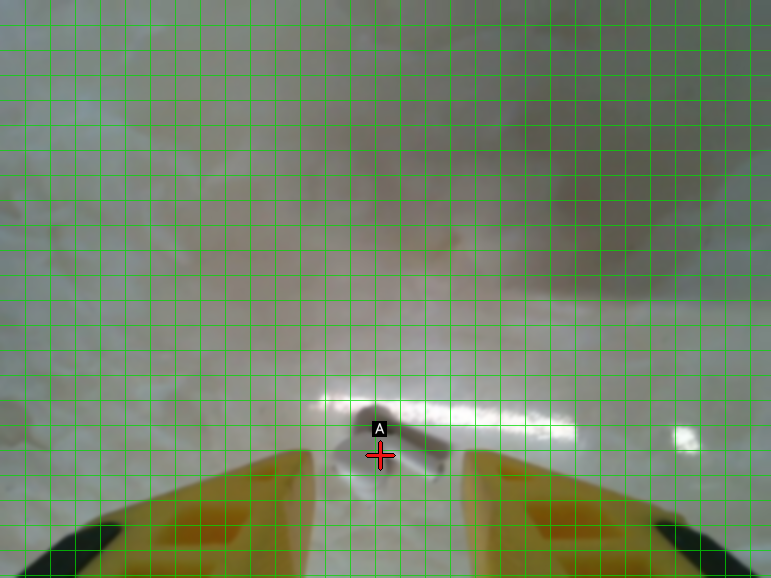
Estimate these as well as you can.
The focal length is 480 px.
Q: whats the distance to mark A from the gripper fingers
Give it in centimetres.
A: 5.2
